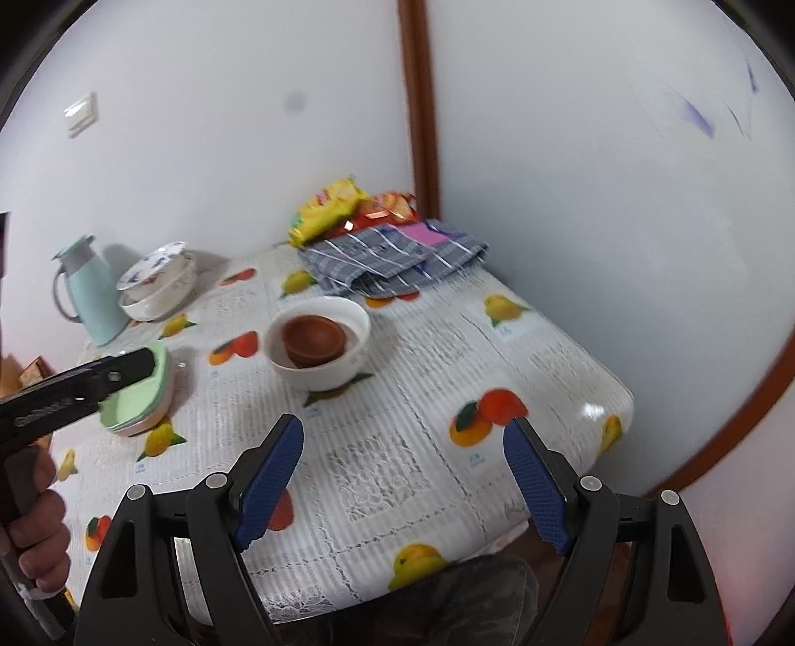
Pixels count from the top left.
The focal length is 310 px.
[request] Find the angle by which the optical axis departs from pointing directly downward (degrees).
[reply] 50 deg
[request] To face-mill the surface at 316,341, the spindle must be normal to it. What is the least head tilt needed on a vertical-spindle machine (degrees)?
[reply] 20 deg
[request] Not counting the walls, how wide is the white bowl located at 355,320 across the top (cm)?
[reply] 11.4 centimetres
